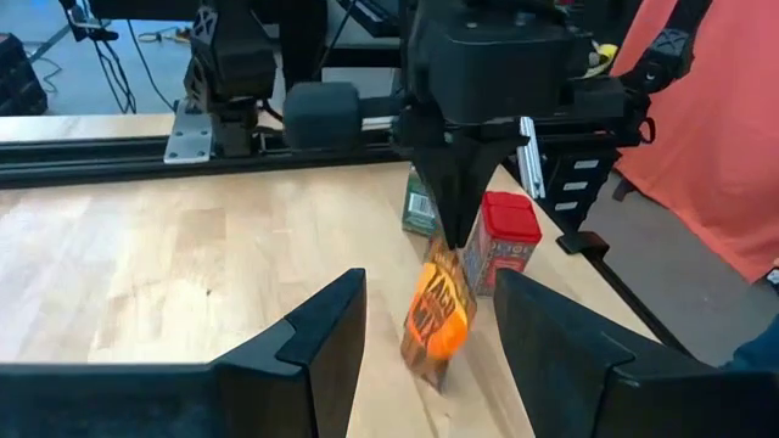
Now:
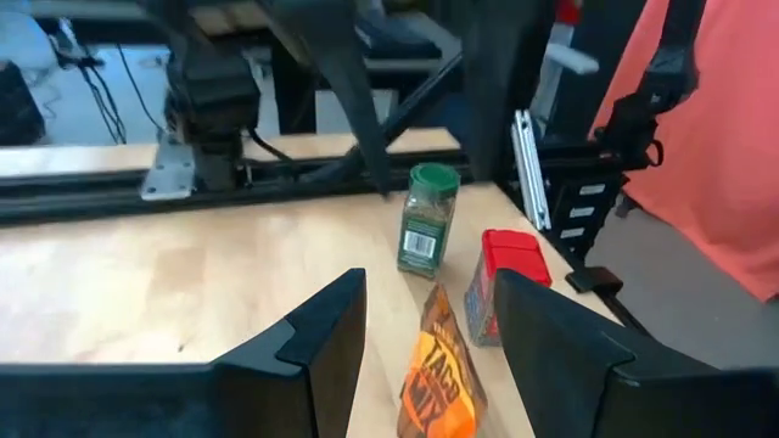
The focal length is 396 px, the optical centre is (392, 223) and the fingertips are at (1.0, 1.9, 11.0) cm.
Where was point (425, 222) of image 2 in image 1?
[428, 189]
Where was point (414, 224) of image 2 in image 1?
[418, 188]
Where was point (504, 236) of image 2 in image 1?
[501, 197]
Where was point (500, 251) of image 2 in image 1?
[497, 208]
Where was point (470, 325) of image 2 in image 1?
[468, 272]
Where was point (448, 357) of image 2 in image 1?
[446, 280]
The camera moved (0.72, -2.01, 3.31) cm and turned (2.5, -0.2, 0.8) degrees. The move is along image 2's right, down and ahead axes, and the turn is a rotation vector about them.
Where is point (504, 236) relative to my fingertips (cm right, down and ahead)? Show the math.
In image 1: (501, 197)
Lens distortion: small
Without the rotation = (501, 197) rotated by (-2.5, 0.2, -0.8) degrees = (502, 213)
Parallax in y = 213 − 236 = -23 px
Pixels from centre = 213 − 223 = -10 px
Depth = (focal length × move down − pixels from centre × move ahead) / parallax = (396 × (-2.01) − (-10) × 3.31) / (-23) = (-795.96 − (-33.1)) / (-23) = -762.86 / (-23) = 33.2 cm
Right of the camera = (x − centre x) × depth / focal length = (504 − 392) × 33.2 / 396 = 9.4 cm
Down from the camera = (y − centre y) × depth / focal length = (236 − 223) × 33.2 / 396 = 1.1 cm
From the fingertips = (right, down, depth) − fingertips = (9.4, 1.1, 33.2) − (1.0, 1.9, 11.0) = (8.4, -0.8, 22.2) cm
Between the fingers? no
